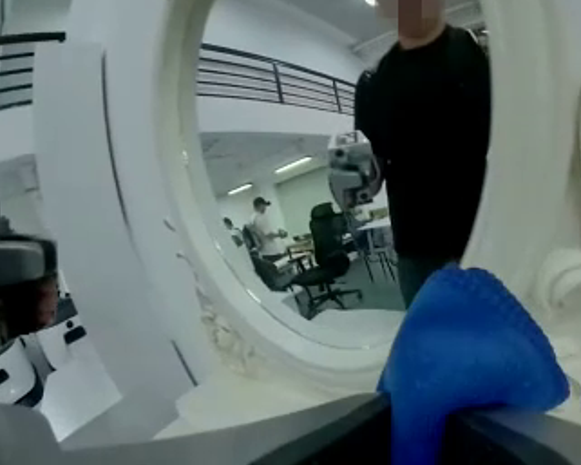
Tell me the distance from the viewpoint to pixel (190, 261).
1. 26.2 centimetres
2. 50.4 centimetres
2
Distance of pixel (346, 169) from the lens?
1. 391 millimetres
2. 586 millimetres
2
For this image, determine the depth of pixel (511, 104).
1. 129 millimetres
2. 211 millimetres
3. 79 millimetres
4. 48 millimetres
1
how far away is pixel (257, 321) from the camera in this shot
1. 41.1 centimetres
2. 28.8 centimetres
1
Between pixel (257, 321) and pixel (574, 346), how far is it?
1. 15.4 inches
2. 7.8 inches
1
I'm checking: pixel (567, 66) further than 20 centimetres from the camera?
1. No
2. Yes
1
